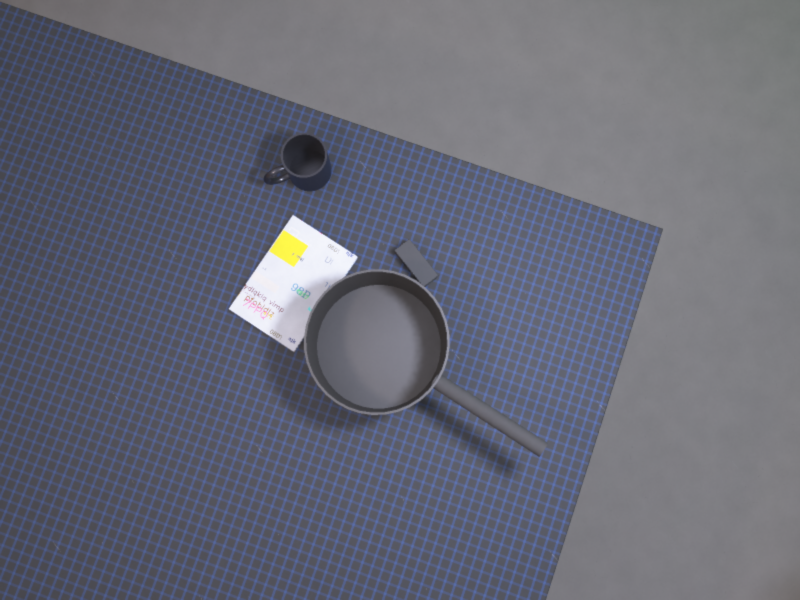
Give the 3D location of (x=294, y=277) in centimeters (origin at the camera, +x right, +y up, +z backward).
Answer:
(-16.1, 3.4, -113.0)

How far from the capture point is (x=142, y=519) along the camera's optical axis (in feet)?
3.591

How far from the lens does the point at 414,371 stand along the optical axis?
111.8 cm

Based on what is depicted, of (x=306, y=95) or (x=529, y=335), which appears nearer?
(x=529, y=335)

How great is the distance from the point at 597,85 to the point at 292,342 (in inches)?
48.92

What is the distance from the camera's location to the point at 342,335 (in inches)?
44.28

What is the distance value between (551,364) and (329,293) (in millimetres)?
357

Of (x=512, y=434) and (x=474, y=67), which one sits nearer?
(x=512, y=434)

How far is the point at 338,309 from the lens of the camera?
1.130m

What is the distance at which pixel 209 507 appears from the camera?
1097 mm

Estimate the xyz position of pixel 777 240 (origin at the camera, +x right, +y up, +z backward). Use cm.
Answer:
(96.8, 15.3, -189.5)

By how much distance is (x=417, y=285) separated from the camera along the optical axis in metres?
1.031

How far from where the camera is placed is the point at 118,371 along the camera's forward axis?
44.14 inches

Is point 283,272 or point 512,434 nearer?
point 512,434

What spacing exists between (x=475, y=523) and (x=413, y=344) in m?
0.280

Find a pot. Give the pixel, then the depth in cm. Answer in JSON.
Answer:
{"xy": [389, 350], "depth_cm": 112.2}

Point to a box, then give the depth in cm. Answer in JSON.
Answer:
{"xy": [416, 263], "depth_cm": 112.0}

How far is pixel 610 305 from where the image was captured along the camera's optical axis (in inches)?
44.71

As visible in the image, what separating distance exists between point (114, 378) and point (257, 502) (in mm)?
287
